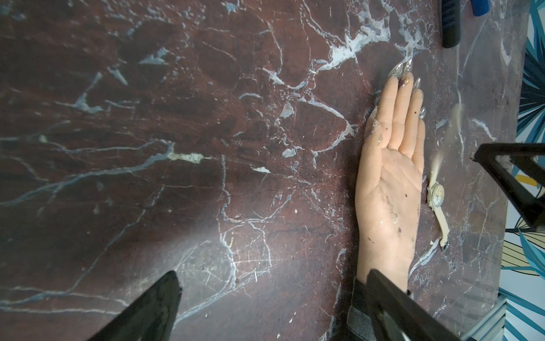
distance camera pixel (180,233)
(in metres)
About 0.125 metres from the camera.
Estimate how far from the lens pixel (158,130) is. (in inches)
Close to 4.5 inches.
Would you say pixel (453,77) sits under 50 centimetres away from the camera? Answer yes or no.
yes
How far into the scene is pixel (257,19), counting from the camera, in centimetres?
Approximately 13.8 centimetres.
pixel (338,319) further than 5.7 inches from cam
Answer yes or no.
yes
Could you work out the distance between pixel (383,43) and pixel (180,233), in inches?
Roughly 10.1 inches.
